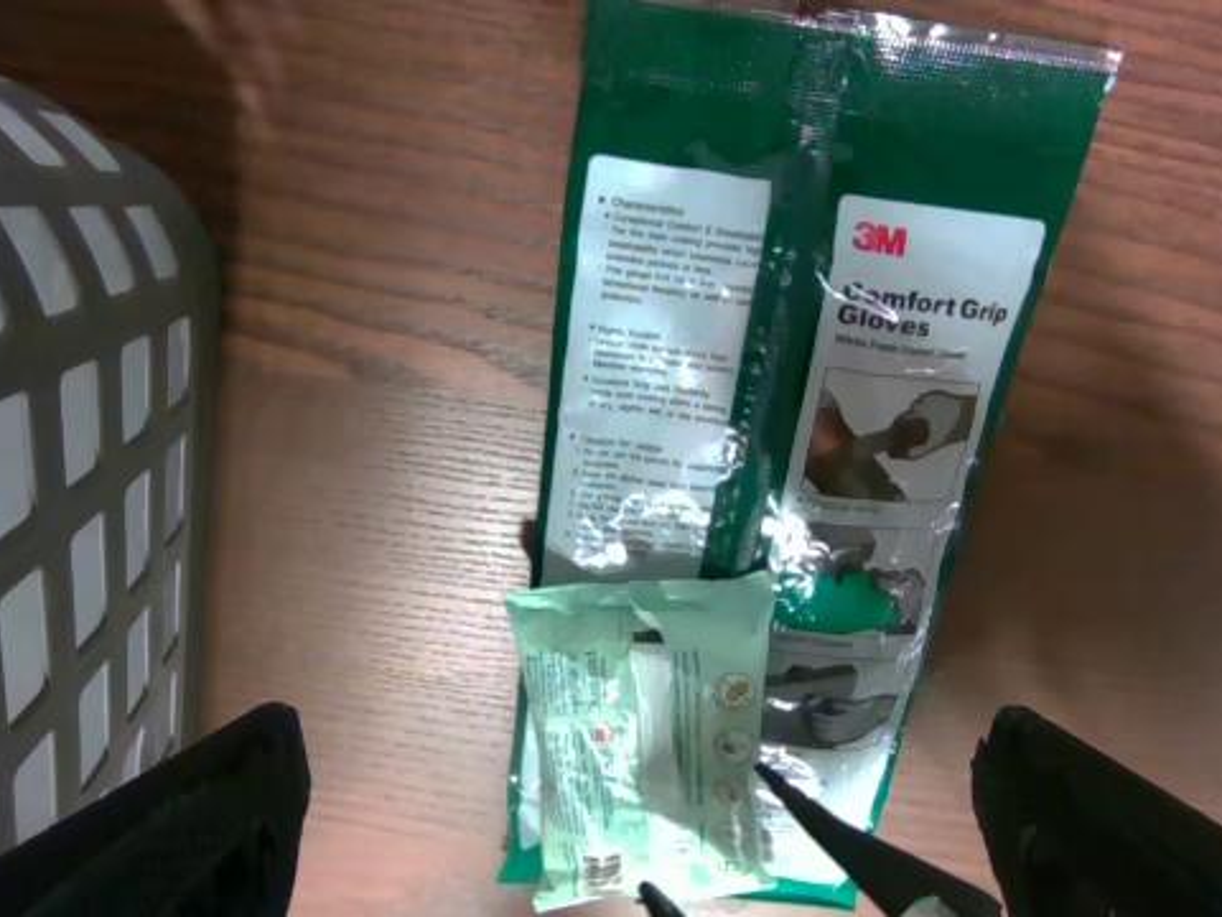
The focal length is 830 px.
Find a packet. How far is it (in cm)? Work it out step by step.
Pixel: (642, 650)
Opposite edges: (537, 749), (758, 734)
Apparent span = sqrt((758 - 537)^2 + (749 - 734)^2) = 222 px
Physical span ≈ 7.2 cm
Distance from the camera = focal length * physical span / apparent span = 830 * 7.2 / 222 = 26.9 cm
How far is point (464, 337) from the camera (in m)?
0.249
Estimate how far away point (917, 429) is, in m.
0.248
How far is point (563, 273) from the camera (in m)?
0.236
